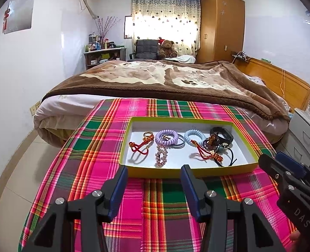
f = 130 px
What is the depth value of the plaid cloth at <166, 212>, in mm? approximately 163 mm
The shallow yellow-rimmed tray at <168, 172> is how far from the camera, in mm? approximately 199 mm
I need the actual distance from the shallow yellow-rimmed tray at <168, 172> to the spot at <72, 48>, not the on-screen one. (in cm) approximately 228.4 cm
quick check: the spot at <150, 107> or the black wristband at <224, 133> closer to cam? the black wristband at <224, 133>
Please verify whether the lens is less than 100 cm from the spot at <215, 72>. no
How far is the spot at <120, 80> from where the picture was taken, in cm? approximately 82.4 cm
